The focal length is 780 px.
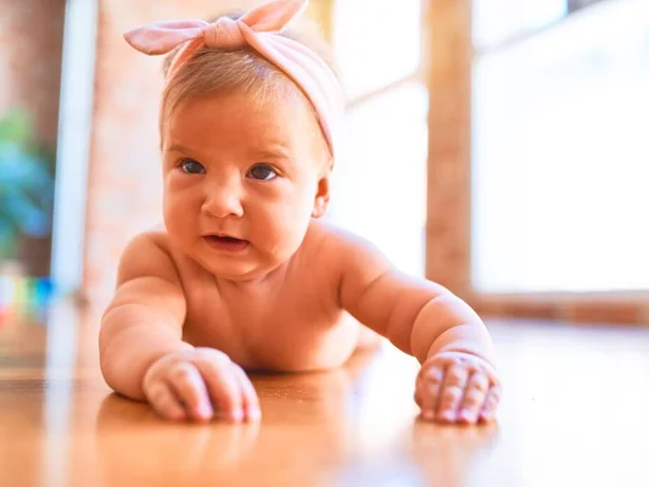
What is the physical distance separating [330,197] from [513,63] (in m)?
2.40

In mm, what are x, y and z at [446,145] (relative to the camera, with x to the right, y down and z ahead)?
(573, -462, 3663)

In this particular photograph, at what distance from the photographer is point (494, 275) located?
335cm

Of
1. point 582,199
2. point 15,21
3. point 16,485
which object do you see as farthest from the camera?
point 15,21

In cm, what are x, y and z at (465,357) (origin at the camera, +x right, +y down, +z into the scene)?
(14, 11, 76)

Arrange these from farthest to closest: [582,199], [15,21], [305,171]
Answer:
[15,21] → [582,199] → [305,171]

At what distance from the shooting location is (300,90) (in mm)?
977

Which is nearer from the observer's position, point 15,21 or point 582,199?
point 582,199

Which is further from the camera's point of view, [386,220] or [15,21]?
[15,21]

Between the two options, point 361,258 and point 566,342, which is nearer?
point 361,258

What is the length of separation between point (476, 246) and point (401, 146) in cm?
108

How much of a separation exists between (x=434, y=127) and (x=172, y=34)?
290 cm

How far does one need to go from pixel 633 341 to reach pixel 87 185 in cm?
413

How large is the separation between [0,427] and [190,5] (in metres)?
4.90

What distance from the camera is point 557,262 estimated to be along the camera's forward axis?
117 inches

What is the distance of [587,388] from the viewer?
3.19 ft

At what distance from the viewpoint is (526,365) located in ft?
4.13

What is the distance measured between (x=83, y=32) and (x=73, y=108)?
1.97 feet

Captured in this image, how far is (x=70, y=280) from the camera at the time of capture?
588 centimetres

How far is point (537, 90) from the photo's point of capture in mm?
3096

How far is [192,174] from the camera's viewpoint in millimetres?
920

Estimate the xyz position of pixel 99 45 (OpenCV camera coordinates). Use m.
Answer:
(-1.48, -1.30, 5.12)

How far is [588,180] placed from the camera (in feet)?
9.15
